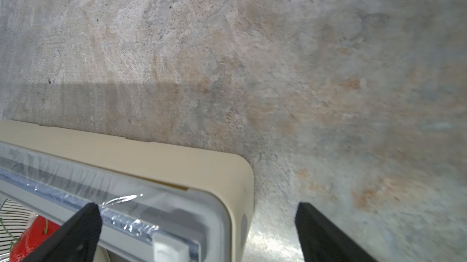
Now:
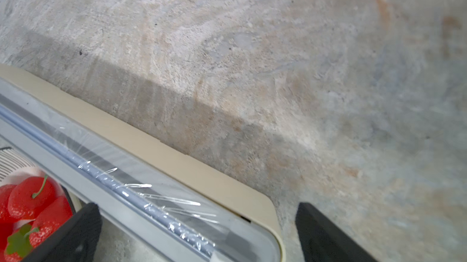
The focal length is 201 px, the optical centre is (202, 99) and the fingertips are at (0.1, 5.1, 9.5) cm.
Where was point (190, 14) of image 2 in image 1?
out of view
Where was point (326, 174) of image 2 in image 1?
[320, 100]
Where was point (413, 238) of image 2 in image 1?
out of view
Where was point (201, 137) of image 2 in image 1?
[174, 116]
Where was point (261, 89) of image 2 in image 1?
[216, 35]
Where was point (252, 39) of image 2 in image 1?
out of view
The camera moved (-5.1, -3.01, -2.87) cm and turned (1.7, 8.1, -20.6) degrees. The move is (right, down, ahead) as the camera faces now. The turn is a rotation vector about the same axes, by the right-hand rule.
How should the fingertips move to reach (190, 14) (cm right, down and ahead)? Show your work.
Same point in image 1: out of view, so can't triangulate
Depth ≈ 21.1 cm
Right of the camera ≈ -1.3 cm
Down from the camera ≈ -8.4 cm
Offset = (right, down, depth) − fingertips = (-1.3, -8.4, 21.1) − (0.1, 5.1, 9.5) = (-1.4, -13.5, 11.6) cm
Between the fingers? no
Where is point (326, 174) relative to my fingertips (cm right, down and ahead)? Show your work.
Same point in image 1: (320, 100)
Lens distortion: small
Corrected for the turn = (320, 100) rotated by (-1.7, -8.1, 20.6) degrees = (277, 140)
Disparity in x = 277 − 326 = -49 px
Pixels from centre = 277 − 202 = 75 px
Depth = (focal length × move right − pixels from centre × move ahead) / disparity = (201 × (-5.1) − 75 × (-2.87)) / (-49) = (-1025.1 − (-215.25)) / (-49) = -809.85 / (-49) = 16.5 cm
Right of the camera ≈ 10.2 cm
Down from the camera ≈ 5.8 cm
Offset = (right, down, depth) − fingertips = (10.2, 5.8, 16.5) − (0.1, 5.1, 9.5) = (10.1, 0.7, 7.0) cm
Between the fingers? no
